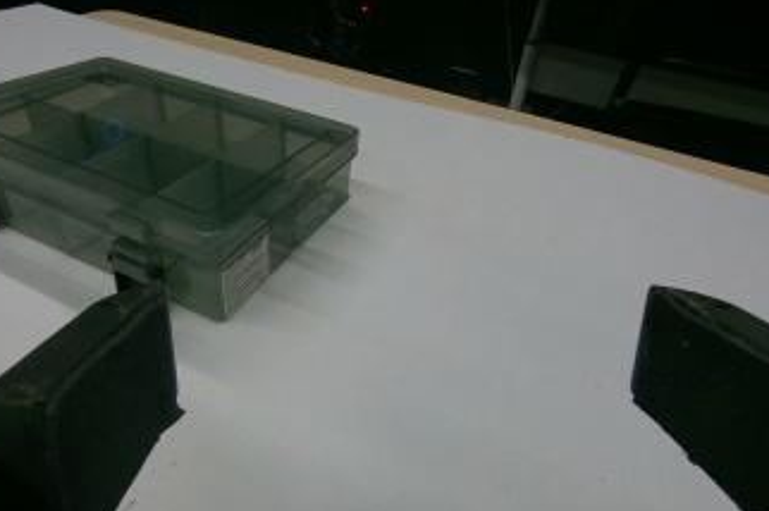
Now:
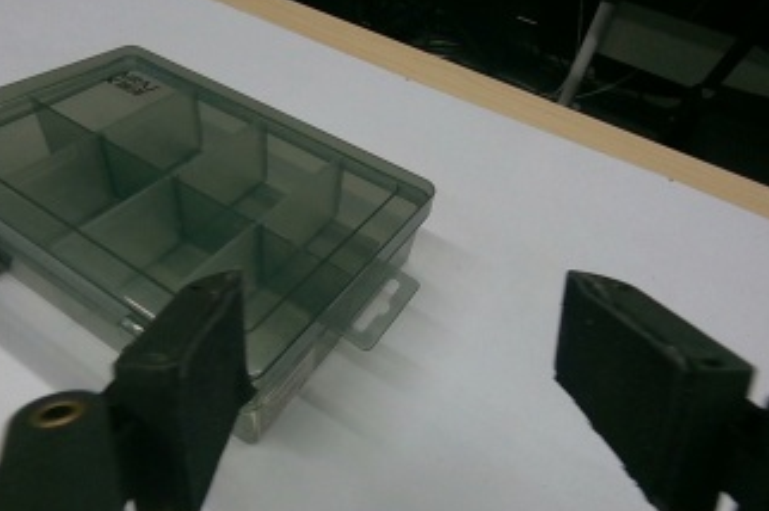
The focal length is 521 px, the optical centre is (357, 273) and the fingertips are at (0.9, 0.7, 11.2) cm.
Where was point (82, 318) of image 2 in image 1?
[75, 252]
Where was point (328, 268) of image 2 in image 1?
[267, 180]
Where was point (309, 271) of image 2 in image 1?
[251, 181]
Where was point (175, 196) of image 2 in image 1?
[146, 148]
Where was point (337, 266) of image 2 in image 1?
[275, 178]
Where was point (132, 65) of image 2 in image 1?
[105, 70]
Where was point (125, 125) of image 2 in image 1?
[101, 106]
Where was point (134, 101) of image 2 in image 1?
[108, 90]
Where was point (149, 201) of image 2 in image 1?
[126, 151]
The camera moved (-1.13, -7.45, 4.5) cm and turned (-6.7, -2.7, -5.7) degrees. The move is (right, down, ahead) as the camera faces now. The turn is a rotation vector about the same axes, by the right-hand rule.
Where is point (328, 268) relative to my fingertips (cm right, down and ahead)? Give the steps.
Same point in image 1: (267, 180)
Lens distortion: small
Corrected for the turn = (267, 180) rotated by (6.7, 2.7, 5.7) degrees = (303, 109)
Shift in y = 109 - 268 = -159 px
Pixels from centre = 109 - 273 = -164 px
Depth = (focal length * move down - pixels from centre * move ahead) / shift = (521 * (-7.45) - (-164) * 4.5) / (-159) = (-3881.45 - (-738)) / (-159) = -3143.45 / (-159) = 19.8 cm
Right of the camera = (x - centre x) * depth / focal length = (328 - 357) * 19.8 / 521 = -1.1 cm
Down from the camera = (y - centre y) * depth / focal length = (268 - 273) * 19.8 / 521 = -0.2 cm
From the fingertips = (right, down, depth) - fingertips = (-1.1, -0.2, 19.8) - (0.9, 0.7, 11.2) = (-2.0, -0.9, 8.6) cm
Between the fingers? no
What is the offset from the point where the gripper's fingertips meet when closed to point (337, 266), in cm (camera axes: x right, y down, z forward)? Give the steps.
Same point in image 1: (275, 178)
Lens distortion: small
Corrected for the turn = (275, 178) rotated by (6.7, 2.7, 5.7) degrees = (311, 107)
Shift in y = 107 - 266 = -159 px
Pixels from centre = 107 - 273 = -166 px
Depth = (focal length * move down - pixels from centre * move ahead) / shift = (521 * (-7.45) - (-166) * 4.5) / (-159) = (-3881.45 - (-747)) / (-159) = -3134.45 / (-159) = 19.7 cm
Right of the camera = (x - centre x) * depth / focal length = (337 - 357) * 19.7 / 521 = -0.8 cm
Down from the camera = (y - centre y) * depth / focal length = (266 - 273) * 19.7 / 521 = -0.3 cm
From the fingertips = (right, down, depth) - fingertips = (-0.8, -0.3, 19.7) - (0.9, 0.7, 11.2) = (-1.7, -1.0, 8.5) cm
Between the fingers? no
